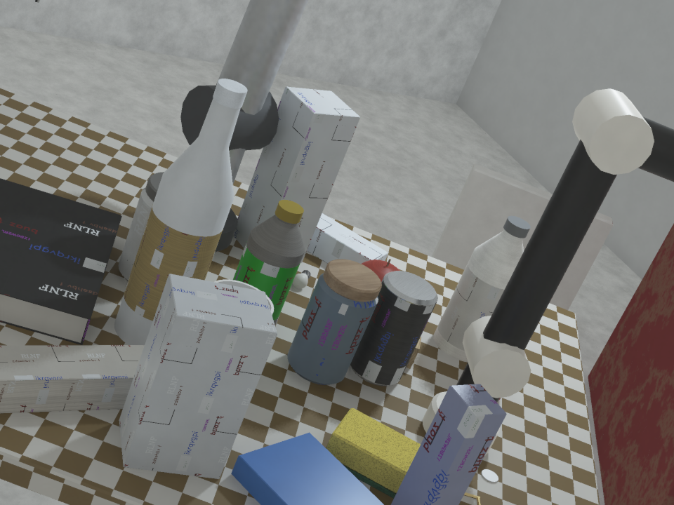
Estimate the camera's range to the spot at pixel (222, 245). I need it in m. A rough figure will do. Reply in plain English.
From where the picture was taken, the spot at pixel (222, 245) is about 1.5 metres away.

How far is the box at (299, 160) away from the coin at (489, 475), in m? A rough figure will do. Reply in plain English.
Straight-line distance, the box at (299, 160) to the coin at (489, 475): 0.4 metres.

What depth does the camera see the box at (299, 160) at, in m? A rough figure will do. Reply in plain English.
Seen from the camera, the box at (299, 160) lies at a depth of 1.4 metres.

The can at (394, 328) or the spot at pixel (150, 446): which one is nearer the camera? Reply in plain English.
For the can at (394, 328) versus the spot at pixel (150, 446), closer to the camera is the spot at pixel (150, 446).

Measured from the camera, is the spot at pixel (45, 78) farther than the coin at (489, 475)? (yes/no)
yes

